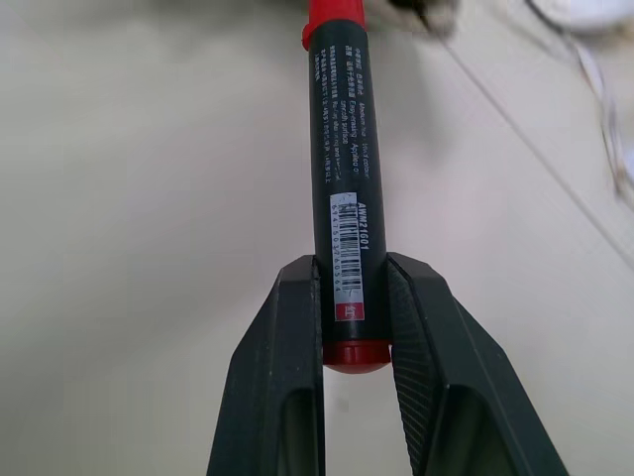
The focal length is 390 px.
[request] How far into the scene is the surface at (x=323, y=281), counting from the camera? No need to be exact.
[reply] approx. 9 cm
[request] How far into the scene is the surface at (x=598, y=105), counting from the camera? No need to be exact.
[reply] approx. 30 cm
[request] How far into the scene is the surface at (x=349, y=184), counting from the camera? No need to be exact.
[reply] approx. 9 cm
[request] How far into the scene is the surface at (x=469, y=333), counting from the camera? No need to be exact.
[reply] approx. 6 cm
